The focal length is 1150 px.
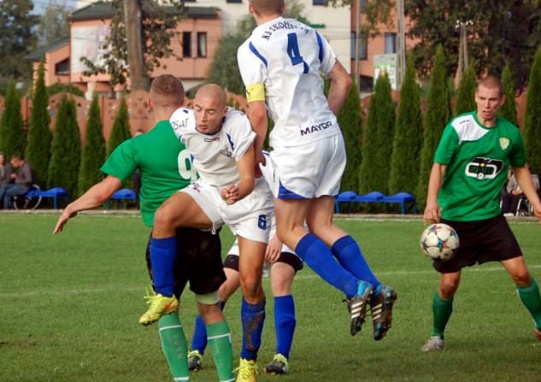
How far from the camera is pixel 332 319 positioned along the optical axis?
34.5 ft

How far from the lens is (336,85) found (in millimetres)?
7924

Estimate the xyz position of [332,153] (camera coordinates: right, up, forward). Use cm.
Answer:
(41, 25, 762)

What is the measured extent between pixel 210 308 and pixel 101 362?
1449 millimetres

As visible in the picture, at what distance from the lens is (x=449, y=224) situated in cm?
892

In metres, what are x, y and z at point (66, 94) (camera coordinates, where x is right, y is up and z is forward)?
(-5.38, 2.54, 30.46)

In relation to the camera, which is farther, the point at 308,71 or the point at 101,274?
the point at 101,274

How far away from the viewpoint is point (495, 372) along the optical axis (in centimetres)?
767

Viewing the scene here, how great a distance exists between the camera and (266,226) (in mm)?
7219

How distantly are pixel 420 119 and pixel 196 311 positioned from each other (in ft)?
54.4

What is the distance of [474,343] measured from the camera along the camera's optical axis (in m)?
9.02

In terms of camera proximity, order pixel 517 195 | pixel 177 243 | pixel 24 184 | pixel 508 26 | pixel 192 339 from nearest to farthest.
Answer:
pixel 177 243
pixel 192 339
pixel 517 195
pixel 24 184
pixel 508 26

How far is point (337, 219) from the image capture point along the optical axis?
25.0 m

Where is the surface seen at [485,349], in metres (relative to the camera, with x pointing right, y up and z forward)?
(1.62, -1.20, 8.67)

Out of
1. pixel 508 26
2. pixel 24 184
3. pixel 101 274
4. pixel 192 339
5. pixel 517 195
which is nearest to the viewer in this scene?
pixel 192 339

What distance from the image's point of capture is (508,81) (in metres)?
26.5

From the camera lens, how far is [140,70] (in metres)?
37.6

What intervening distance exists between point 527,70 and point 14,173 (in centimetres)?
3024

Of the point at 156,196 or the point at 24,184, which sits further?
the point at 24,184

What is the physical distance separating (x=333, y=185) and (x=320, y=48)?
0.93 m

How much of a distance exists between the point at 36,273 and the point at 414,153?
548 inches

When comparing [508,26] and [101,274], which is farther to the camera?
[508,26]

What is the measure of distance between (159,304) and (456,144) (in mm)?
2921
